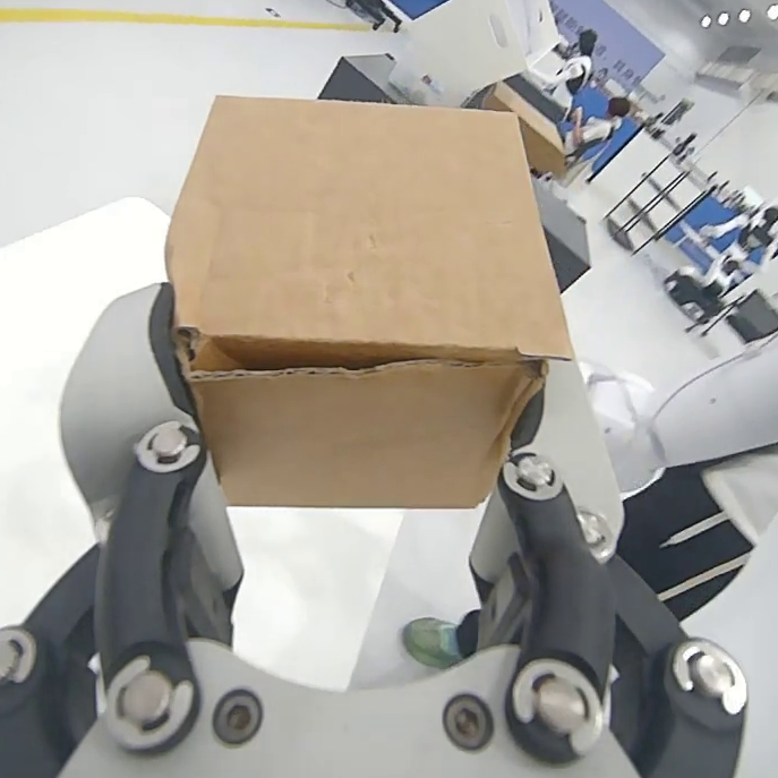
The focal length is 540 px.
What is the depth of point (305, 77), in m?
3.950
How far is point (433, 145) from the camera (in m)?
0.125
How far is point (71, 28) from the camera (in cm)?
246.3
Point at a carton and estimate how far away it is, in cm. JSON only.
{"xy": [360, 259], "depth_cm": 10.5}
